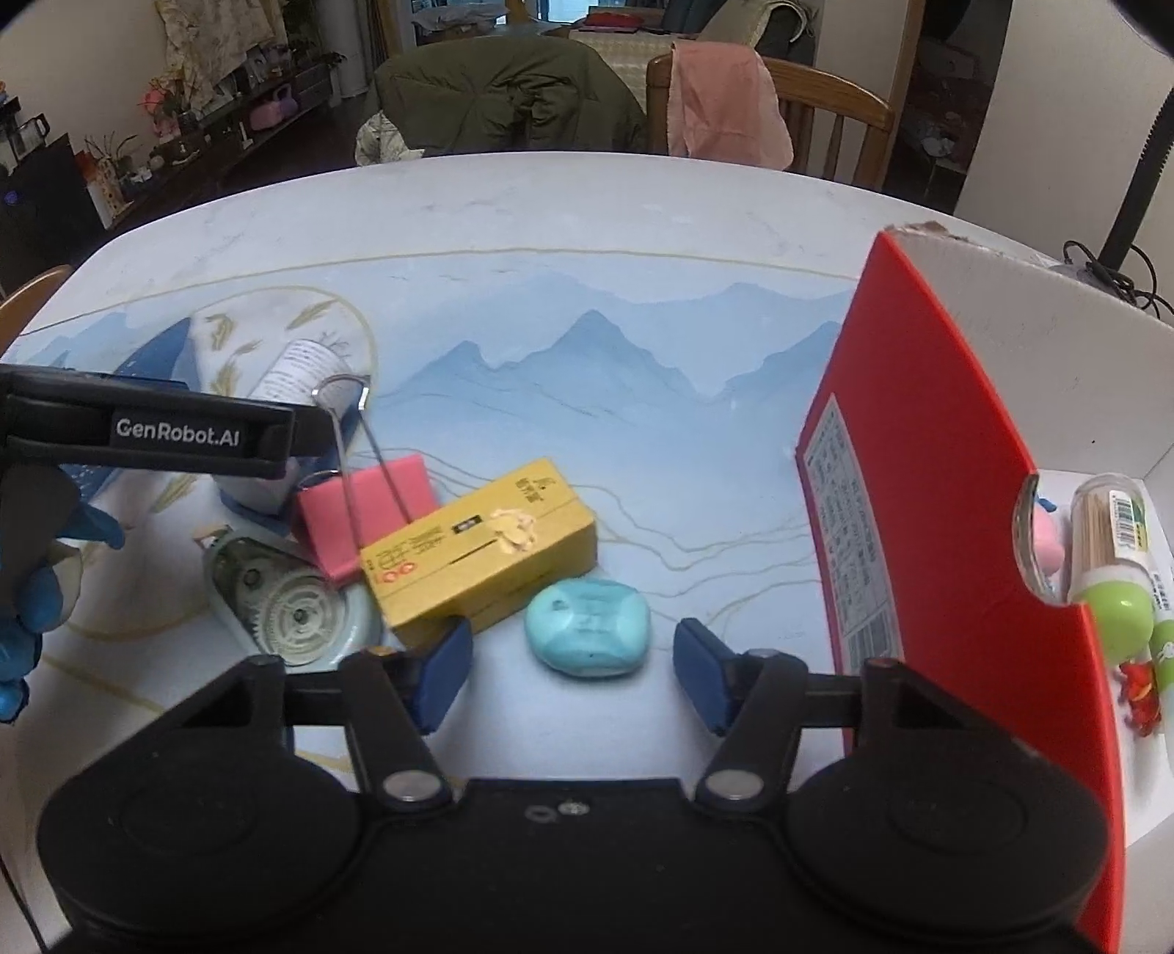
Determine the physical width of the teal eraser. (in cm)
3.8 centimetres
